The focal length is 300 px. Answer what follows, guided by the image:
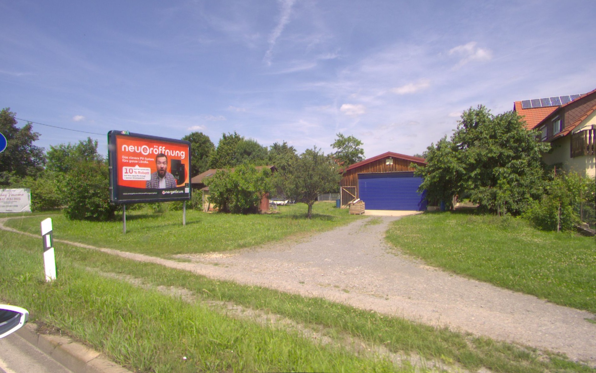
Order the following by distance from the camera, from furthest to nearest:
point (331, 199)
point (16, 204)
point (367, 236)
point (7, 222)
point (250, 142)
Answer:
point (250, 142), point (331, 199), point (16, 204), point (7, 222), point (367, 236)

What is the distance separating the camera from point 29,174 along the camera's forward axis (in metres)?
28.7

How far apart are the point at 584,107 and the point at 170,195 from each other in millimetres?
22982

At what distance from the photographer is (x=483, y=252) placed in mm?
8063

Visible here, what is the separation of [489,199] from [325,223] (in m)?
9.79

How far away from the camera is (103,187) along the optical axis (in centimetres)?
1698

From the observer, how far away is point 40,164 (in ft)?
101

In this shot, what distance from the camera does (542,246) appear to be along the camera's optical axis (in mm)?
8984

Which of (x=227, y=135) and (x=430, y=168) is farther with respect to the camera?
(x=227, y=135)

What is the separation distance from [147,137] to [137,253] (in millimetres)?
5984

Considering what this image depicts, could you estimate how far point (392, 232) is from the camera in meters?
13.2

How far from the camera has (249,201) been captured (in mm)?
20292

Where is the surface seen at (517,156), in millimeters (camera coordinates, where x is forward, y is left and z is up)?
(19574, -14100, 2173)

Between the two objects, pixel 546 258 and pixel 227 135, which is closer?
pixel 546 258

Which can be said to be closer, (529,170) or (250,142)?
(529,170)

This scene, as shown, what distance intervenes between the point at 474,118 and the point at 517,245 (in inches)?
535

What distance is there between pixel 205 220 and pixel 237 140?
39.5m

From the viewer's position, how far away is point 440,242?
1008 centimetres

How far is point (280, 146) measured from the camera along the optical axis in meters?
65.4

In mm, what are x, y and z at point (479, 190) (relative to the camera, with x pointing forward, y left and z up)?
(18731, -11136, 107)

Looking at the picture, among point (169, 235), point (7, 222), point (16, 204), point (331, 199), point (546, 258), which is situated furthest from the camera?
point (331, 199)

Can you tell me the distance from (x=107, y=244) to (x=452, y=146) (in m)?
19.8

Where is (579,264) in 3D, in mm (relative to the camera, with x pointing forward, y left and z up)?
(6969, -6430, -1588)
